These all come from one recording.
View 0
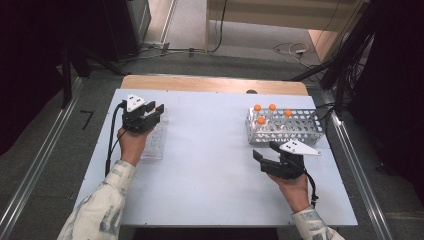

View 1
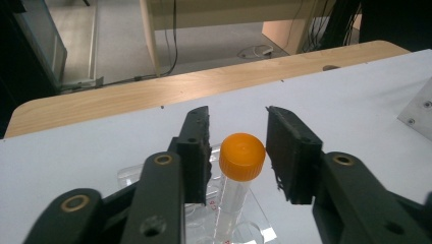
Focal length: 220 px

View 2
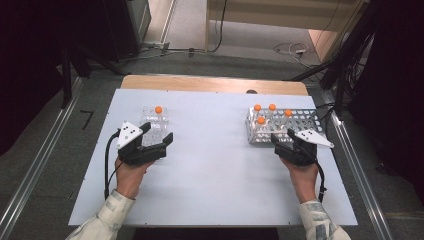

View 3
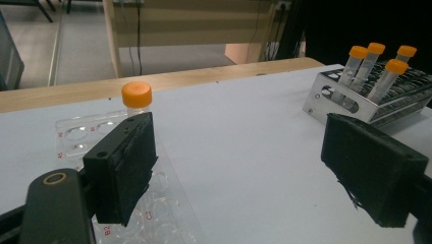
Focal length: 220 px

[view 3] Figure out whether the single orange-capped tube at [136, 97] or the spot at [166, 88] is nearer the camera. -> the single orange-capped tube at [136, 97]
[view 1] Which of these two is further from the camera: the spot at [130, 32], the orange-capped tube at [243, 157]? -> the spot at [130, 32]
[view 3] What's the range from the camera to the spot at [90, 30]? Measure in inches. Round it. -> roughly 102 inches
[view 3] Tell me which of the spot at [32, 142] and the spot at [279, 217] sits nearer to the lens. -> the spot at [279, 217]
